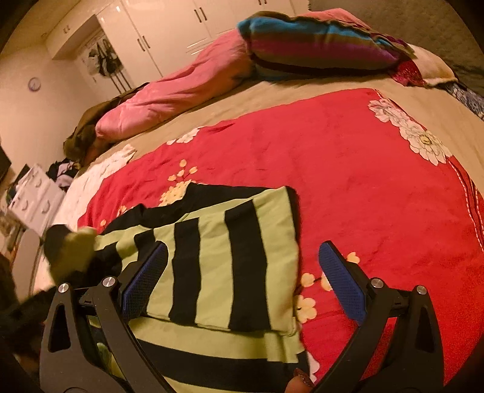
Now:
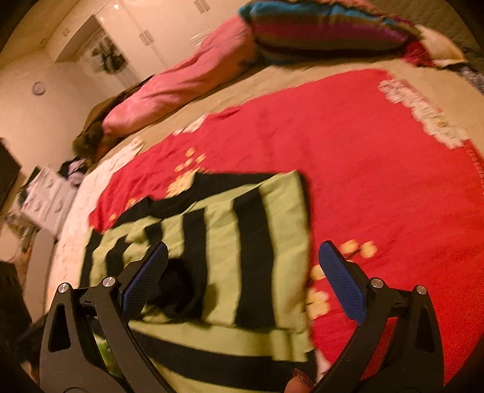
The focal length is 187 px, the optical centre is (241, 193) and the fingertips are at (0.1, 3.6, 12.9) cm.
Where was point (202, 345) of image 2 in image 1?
[197, 349]
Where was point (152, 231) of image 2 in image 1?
[143, 239]
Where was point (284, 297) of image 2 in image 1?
[276, 302]
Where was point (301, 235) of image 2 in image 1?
[291, 246]
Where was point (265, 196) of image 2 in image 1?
[257, 209]
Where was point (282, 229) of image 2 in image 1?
[273, 240]
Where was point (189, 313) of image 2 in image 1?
[183, 318]
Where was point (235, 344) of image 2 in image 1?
[230, 347]
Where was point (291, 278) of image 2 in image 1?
[282, 285]
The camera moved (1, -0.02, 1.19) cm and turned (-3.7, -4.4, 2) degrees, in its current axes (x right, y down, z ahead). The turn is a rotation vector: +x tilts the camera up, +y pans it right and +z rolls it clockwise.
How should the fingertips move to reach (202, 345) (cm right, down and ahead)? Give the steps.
Same point in image 1: (197, 349)
Lens distortion: too large to triangulate
Depth by eye ≈ 14.0 cm
Right of the camera ≈ -4.0 cm
Down from the camera ≈ 15.6 cm
Offset = (right, down, depth) - fingertips = (-4.0, 15.6, 14.0) - (0.1, 3.6, 12.9) = (-4.1, 12.0, 1.1) cm
Is that point where the fingertips would close? no
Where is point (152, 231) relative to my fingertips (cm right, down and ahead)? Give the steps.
Same point in image 1: (143, 239)
Lens distortion: too large to triangulate
Depth by eye ≈ 27.1 cm
Right of the camera ≈ -14.4 cm
Down from the camera ≈ 6.2 cm
Offset = (right, down, depth) - fingertips = (-14.4, 6.2, 27.1) - (0.1, 3.6, 12.9) = (-14.5, 2.6, 14.2) cm
Is that point where the fingertips would close? no
